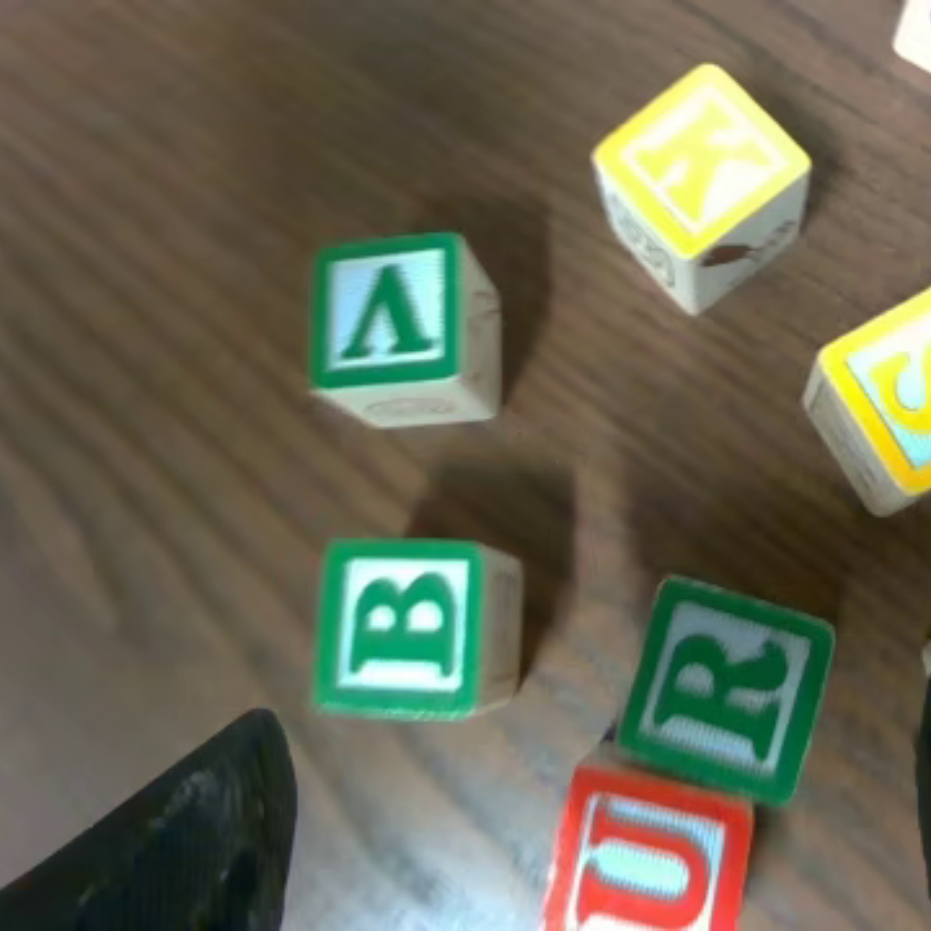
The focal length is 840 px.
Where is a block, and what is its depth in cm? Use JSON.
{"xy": [702, 166], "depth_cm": 15.5}
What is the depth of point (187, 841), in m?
0.07
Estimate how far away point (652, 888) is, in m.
0.13
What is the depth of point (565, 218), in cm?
19.2
